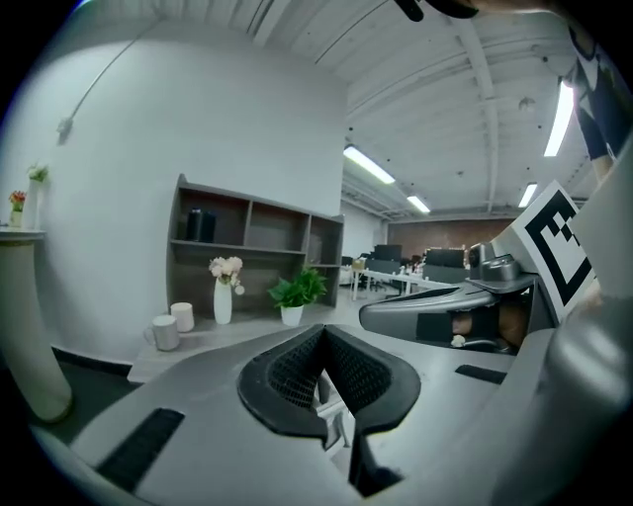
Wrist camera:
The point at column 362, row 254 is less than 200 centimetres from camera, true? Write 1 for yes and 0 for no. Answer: 0
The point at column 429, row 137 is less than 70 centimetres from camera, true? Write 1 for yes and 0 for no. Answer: 0
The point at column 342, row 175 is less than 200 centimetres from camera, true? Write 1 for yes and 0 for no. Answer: 0
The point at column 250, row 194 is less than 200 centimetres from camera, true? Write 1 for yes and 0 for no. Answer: 1
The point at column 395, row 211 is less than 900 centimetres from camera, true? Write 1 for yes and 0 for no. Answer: 1
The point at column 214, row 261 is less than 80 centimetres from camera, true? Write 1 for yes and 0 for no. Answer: 1
